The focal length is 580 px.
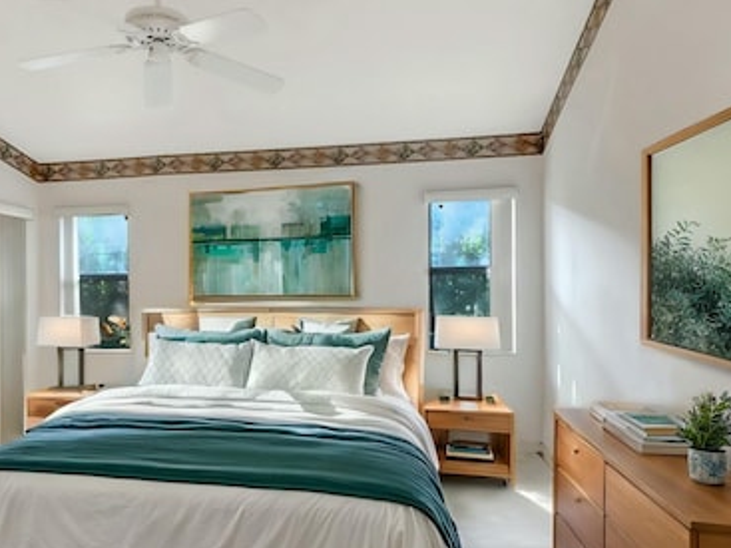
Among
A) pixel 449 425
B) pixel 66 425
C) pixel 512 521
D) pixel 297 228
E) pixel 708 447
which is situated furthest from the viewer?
pixel 297 228

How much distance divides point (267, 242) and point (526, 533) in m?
2.84

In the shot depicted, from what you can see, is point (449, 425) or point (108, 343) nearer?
point (449, 425)

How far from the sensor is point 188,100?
4068 millimetres

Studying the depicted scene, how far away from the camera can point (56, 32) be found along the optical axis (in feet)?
10.4

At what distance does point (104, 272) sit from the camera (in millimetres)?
5019

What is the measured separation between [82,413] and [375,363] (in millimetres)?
1763

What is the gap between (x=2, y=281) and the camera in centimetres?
456

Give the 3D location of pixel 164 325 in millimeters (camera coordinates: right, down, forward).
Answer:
(-1611, 416, 4452)

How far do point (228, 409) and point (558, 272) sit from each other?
2387 millimetres

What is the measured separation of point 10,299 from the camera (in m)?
4.67

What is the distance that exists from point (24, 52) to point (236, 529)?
3082 millimetres

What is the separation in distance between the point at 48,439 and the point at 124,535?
26.3 inches

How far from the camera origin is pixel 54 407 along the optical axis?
4246 millimetres

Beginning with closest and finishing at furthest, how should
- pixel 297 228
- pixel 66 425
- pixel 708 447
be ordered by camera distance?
pixel 708 447 → pixel 66 425 → pixel 297 228

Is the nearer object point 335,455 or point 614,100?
point 335,455

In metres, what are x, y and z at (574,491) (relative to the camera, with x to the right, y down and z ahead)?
(0.86, 0.91, 2.45)

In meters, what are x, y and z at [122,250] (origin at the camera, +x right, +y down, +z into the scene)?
(-2.18, -0.21, 5.00)

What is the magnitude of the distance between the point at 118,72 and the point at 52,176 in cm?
187

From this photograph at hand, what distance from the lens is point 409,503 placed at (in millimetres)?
1996

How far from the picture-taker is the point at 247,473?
83.1 inches

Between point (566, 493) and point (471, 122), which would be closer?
point (566, 493)

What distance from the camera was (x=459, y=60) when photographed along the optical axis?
11.9 feet
